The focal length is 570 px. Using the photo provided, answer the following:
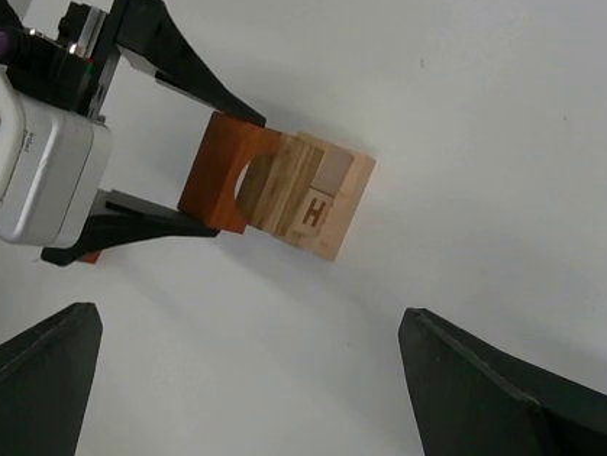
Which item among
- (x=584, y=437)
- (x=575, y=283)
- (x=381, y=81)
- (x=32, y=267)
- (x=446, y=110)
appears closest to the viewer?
(x=584, y=437)

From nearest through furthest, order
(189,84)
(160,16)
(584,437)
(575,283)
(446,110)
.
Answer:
1. (584,437)
2. (160,16)
3. (189,84)
4. (575,283)
5. (446,110)

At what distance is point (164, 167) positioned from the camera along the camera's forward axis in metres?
0.512

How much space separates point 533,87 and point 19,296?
0.550 metres

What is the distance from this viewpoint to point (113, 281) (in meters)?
0.523

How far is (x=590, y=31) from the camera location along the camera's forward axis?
1.083 feet

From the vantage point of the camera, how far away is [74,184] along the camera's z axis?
0.165 meters

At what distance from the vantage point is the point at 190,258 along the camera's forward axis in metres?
0.471

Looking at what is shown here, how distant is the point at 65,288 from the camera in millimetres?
569

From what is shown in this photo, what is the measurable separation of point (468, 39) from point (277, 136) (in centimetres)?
14.4

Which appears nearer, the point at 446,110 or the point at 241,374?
the point at 446,110

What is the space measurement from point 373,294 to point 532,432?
290mm

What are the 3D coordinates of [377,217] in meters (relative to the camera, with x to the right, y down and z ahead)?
(0.048, -0.007, 0.381)

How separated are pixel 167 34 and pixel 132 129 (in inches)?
13.18

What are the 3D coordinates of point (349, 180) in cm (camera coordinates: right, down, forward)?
(3.0, -3.2, 38.3)

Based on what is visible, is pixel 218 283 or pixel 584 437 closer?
pixel 584 437

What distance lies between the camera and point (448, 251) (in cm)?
35.1

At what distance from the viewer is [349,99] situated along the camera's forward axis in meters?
0.411

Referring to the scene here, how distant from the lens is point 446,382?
118 mm

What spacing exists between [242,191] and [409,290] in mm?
120

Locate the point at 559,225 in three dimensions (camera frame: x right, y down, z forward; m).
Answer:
(0.138, -0.001, 0.319)

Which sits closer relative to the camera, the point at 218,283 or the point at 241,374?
the point at 241,374

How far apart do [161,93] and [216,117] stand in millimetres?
246
